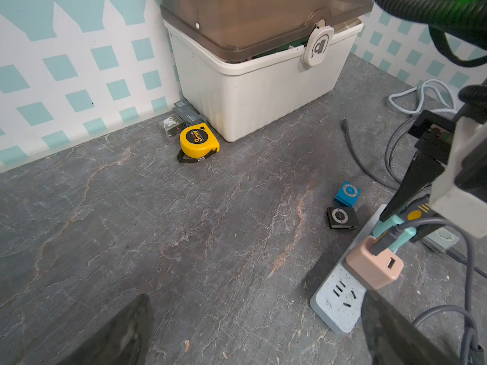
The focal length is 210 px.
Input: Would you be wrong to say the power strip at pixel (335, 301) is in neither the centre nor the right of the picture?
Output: Yes.
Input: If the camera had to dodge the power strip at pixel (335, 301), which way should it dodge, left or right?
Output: Left.
